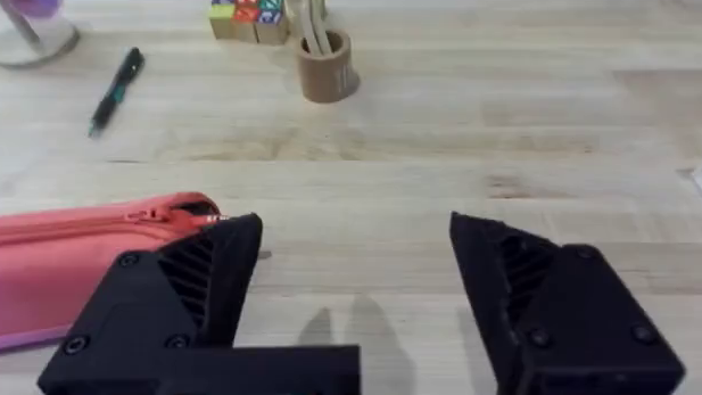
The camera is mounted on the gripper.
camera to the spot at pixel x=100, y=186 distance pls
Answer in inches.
15.6
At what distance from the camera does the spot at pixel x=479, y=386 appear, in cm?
28.8
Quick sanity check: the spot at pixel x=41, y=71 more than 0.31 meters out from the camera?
yep
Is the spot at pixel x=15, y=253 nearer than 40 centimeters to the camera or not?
yep
